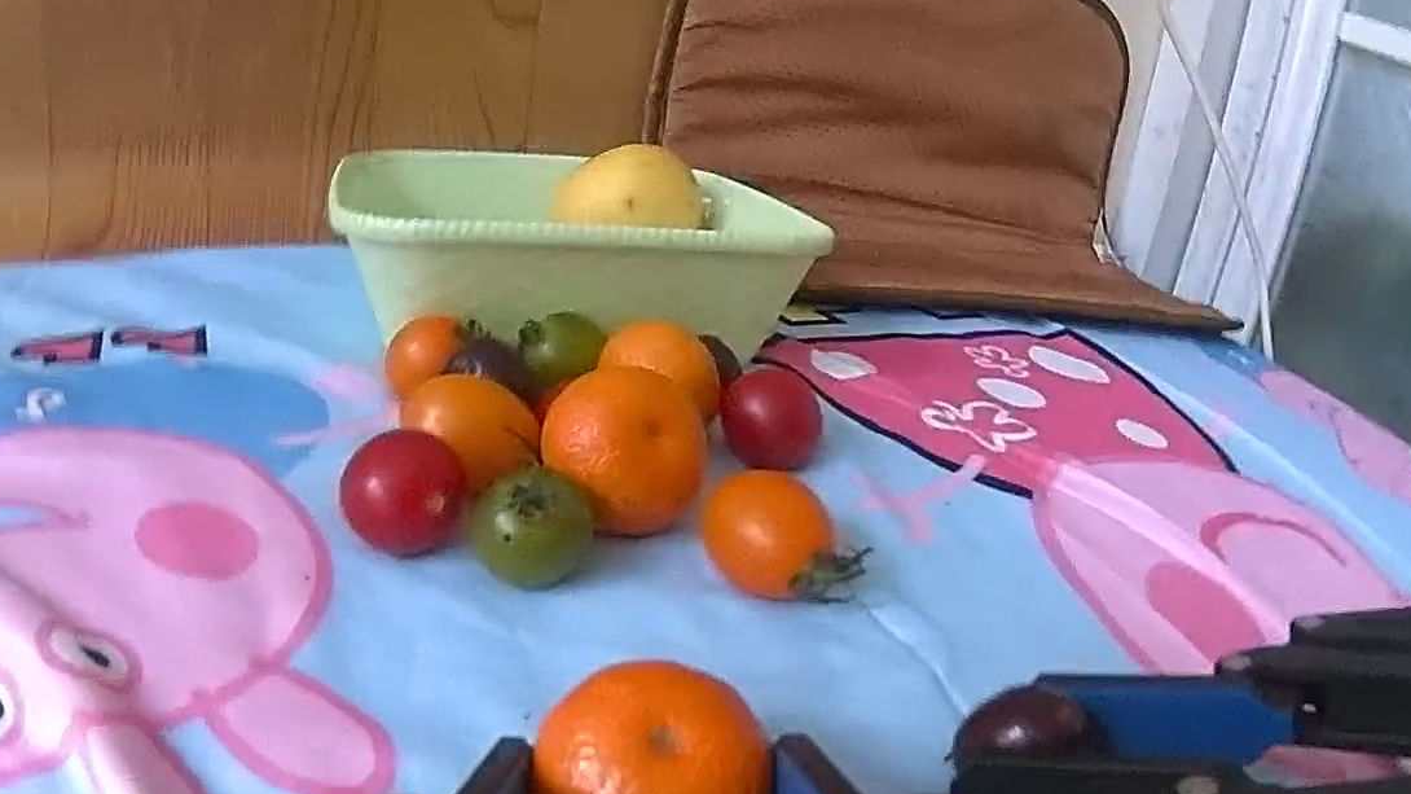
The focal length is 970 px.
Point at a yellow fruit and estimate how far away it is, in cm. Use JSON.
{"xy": [638, 183], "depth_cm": 37.7}
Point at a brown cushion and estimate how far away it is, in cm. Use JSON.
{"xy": [904, 83], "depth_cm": 54.8}
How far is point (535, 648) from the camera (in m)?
0.200
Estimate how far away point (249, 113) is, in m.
0.437
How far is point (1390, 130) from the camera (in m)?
0.480
